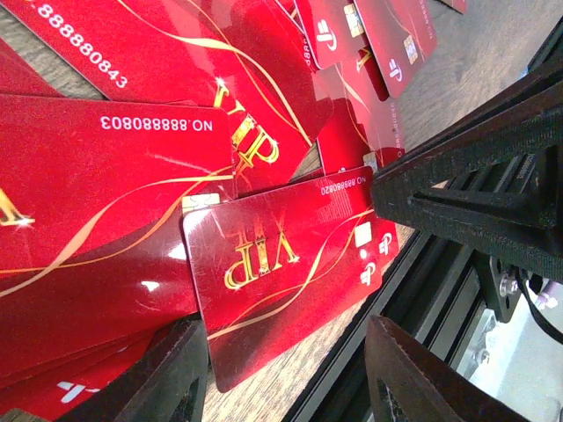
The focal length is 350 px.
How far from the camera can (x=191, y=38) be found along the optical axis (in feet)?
0.289

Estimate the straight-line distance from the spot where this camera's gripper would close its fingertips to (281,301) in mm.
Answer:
20

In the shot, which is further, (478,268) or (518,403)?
(518,403)

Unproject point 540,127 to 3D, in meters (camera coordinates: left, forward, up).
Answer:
(-0.068, 0.090, 0.023)

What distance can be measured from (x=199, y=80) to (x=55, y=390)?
0.081m

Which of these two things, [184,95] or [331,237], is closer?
[184,95]

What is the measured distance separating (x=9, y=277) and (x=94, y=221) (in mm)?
18

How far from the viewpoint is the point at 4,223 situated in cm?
6.5

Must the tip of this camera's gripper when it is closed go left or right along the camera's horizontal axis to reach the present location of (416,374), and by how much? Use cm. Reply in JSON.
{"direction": "right", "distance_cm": 2.3}

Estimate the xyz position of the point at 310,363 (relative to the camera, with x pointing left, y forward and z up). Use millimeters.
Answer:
(-10, 130, -57)

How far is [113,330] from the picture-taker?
8.0cm

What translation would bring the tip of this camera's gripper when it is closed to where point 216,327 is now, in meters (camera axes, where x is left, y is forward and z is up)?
(0.020, 0.003, 0.002)

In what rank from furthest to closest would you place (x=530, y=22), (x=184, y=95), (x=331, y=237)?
(x=530, y=22) → (x=331, y=237) → (x=184, y=95)

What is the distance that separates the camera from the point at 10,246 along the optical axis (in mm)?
66

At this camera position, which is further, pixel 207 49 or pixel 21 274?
pixel 207 49

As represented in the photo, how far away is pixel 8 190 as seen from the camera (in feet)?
0.214

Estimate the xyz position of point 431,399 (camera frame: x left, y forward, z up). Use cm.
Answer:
(-2.4, 5.5, -3.0)

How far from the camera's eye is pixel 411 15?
0.151m

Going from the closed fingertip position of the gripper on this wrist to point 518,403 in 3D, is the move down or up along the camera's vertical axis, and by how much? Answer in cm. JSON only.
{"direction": "down", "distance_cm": 12.8}

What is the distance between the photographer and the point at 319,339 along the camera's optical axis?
13.2cm

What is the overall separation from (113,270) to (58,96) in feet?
0.129

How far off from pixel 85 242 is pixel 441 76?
18.0 centimetres

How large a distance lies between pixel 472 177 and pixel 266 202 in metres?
0.170

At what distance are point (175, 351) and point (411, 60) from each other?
14.9cm

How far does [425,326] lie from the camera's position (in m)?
0.181

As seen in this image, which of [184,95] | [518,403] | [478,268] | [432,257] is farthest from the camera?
[518,403]

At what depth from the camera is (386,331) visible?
8.0cm
